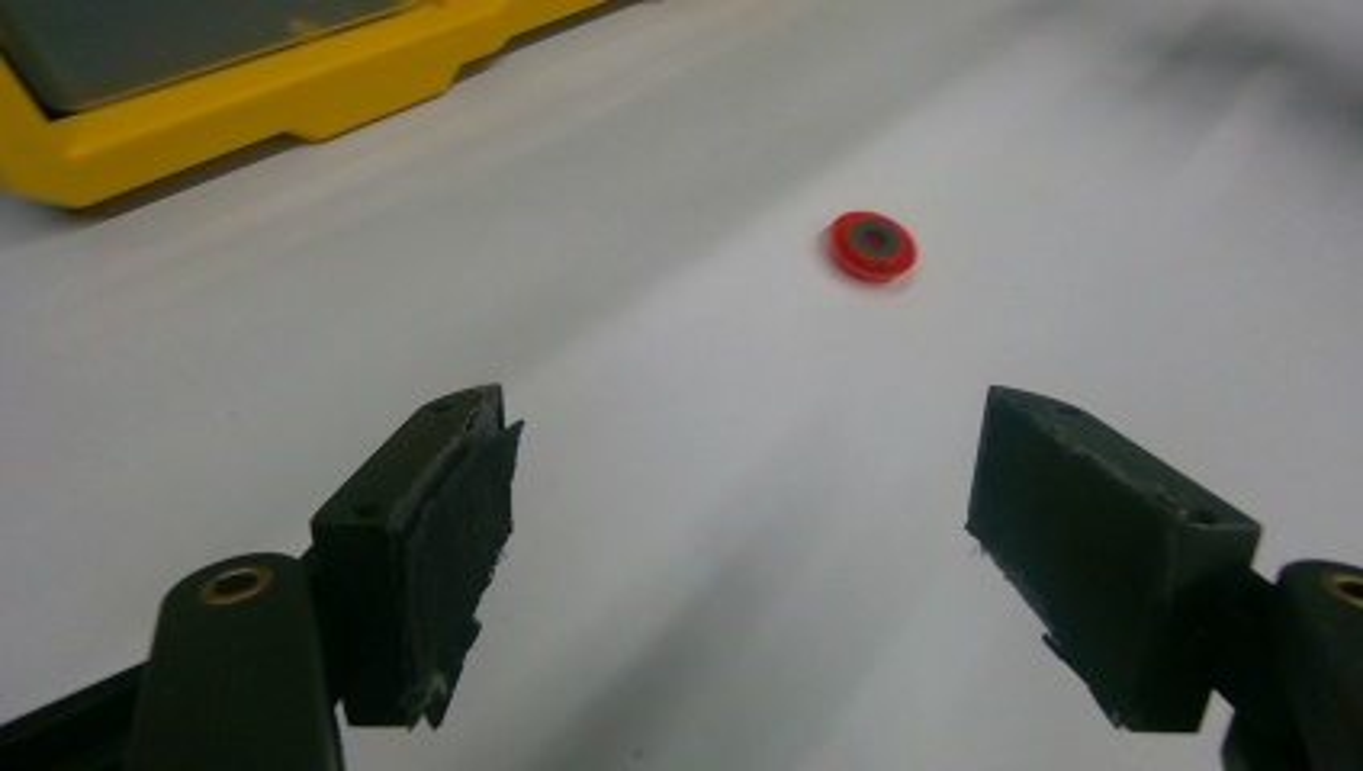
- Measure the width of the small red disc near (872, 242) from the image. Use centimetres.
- about 2.7 cm
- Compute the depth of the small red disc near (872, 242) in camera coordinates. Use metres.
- about 0.229 m
